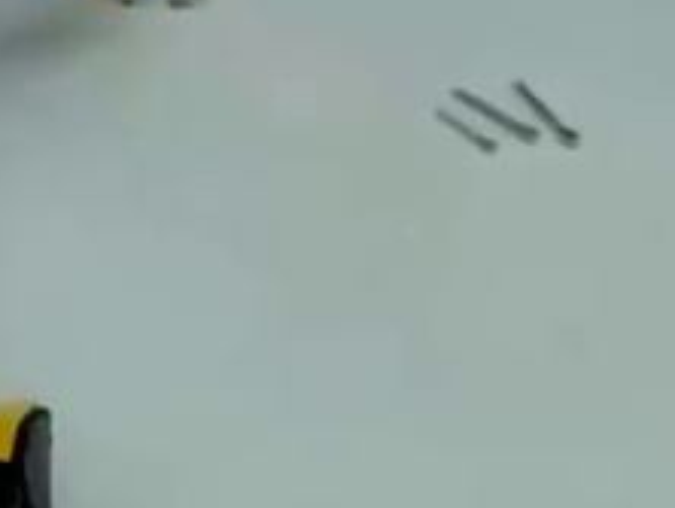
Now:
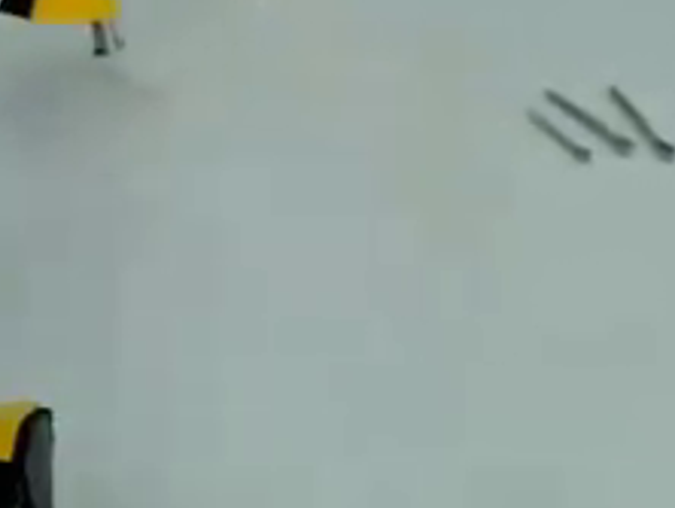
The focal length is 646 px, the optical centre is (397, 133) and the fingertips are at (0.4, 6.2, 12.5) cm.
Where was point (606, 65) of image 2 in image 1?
[518, 61]
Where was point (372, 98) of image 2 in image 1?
[295, 108]
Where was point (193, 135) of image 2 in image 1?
[130, 149]
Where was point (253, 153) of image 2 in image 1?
[186, 164]
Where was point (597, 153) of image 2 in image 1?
[503, 144]
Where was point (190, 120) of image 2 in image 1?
[129, 139]
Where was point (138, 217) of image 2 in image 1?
[84, 225]
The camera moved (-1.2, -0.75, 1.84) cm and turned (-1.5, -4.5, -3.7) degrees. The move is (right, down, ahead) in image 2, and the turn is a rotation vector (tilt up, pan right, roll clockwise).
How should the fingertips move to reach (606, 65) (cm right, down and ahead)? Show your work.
In image 1: (518, 61)
Lens distortion: too large to triangulate
Depth ≈ 31.8 cm
Right of the camera ≈ 10.7 cm
Down from the camera ≈ -3.5 cm
Offset = (right, down, depth) − fingertips = (10.7, -3.5, 31.8) − (0.4, 6.2, 12.5) = (10.3, -9.7, 19.3) cm
Between the fingers? no
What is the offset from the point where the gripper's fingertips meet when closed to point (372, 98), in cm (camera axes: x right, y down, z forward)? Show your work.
In image 1: (295, 108)
Lens distortion: small
Without the rotation = (295, 108) rotated by (1.5, 4.5, 3.7) degrees = (349, 86)
Parallax in x = 349 − 372 = -23 px
Pixels from centre = 349 − 397 = -48 px
Depth = (focal length × move right − pixels from centre × move ahead) ÷ parallax = (646 × (-1.2) − (-48) × 1.84) ÷ (-23) = (-775.2 − (-88.32)) ÷ (-23) = -686.88 ÷ (-23) = 29.9 cm
Right of the camera = (x − centre x) × depth ÷ focal length = (372 − 397) × 29.9 ÷ 646 = -1.2 cm
Down from the camera = (y − centre y) × depth ÷ focal length = (98 − 133) × 29.9 ÷ 646 = -1.6 cm
Offset = (right, down, depth) − fingertips = (-1.2, -1.6, 29.9) − (0.4, 6.2, 12.5) = (-1.6, -7.8, 17.4) cm
Between the fingers? no
